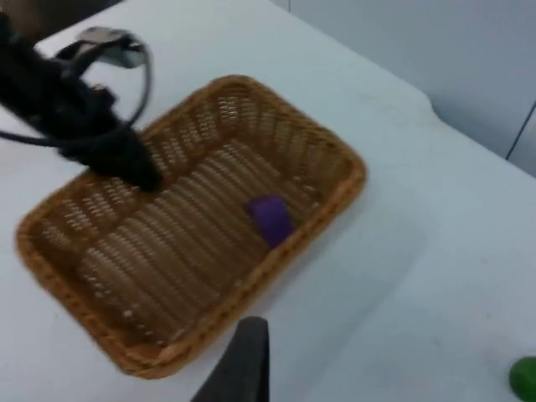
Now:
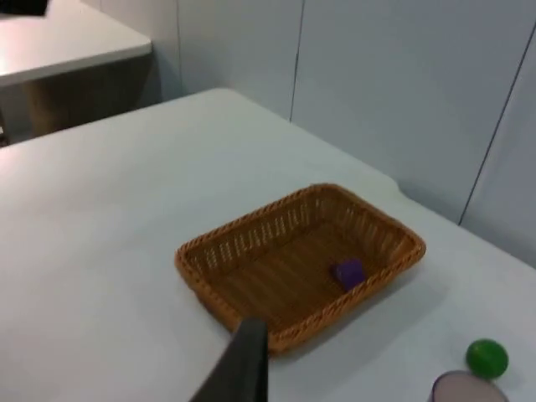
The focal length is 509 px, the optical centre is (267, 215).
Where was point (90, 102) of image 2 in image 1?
out of view
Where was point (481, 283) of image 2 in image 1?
[534, 254]
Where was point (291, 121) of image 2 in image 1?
[292, 13]
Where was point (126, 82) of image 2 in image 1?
out of view
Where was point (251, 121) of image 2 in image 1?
[241, 18]
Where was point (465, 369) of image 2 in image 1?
[505, 389]
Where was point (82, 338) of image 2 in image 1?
[37, 374]
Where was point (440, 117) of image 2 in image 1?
[489, 18]
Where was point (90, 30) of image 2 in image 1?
out of view
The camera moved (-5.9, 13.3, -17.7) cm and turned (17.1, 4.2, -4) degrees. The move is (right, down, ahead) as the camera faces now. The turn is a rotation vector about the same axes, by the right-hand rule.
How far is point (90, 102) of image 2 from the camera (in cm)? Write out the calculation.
In image 1: out of view, so can't triangulate
Depth by eye ≈ 142.9 cm
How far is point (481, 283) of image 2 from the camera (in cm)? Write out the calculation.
In image 1: (534, 254)
Lens distortion: small
Without the rotation = (534, 254) rotated by (-17.1, -4.2, 4) degrees = (497, 429)
Parallax in y = 429 - 283 = 146 px
Pixels from centre = 429 - 215 = 214 px
Depth = (focal length * move down - pixels from centre * move ahead) / parallax = (509 * 13.3 - 214 * (-17.7)) / 146 = (6769.7 - (-3787.8)) / 146 = 10557.5 / 146 = 72.3 cm
